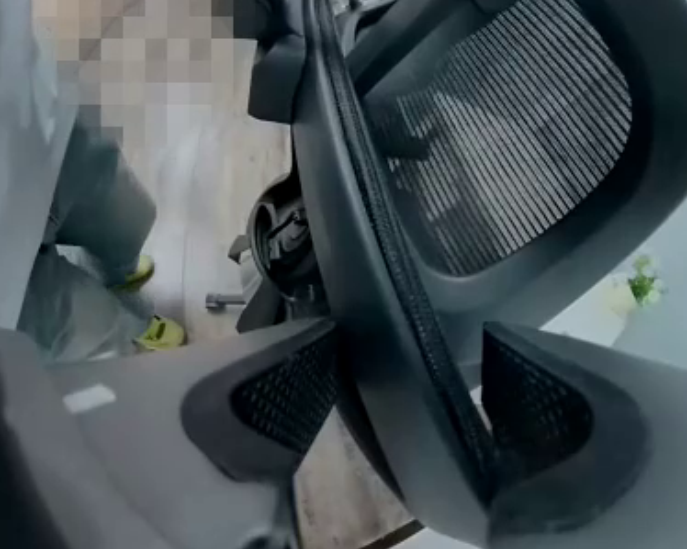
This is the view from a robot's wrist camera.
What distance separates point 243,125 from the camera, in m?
Around 1.189 meters.
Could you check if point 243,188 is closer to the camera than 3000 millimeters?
Yes.
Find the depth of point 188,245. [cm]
Around 97.8 centimeters.
